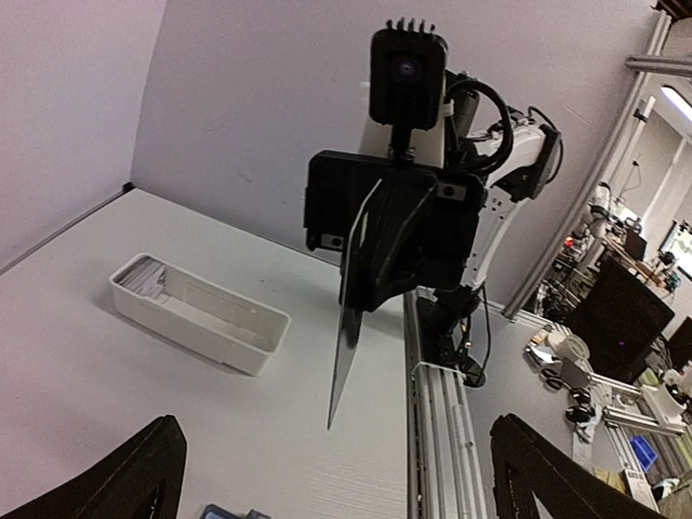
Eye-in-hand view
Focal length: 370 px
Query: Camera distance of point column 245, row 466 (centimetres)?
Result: 38.1 centimetres
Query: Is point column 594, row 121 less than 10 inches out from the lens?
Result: no
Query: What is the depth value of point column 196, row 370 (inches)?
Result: 18.7 inches
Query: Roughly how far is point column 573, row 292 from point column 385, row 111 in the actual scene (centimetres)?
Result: 282.4 centimetres
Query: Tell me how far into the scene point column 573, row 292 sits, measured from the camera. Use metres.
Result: 2.359 metres
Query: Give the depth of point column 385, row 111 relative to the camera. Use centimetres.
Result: 17.6 centimetres
